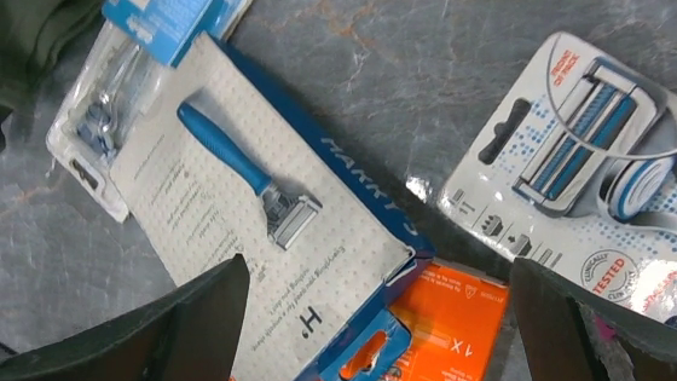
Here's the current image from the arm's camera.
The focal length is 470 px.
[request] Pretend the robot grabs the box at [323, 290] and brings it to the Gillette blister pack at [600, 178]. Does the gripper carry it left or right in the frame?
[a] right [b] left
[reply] [a] right
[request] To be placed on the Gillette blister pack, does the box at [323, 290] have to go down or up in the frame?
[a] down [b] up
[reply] [b] up
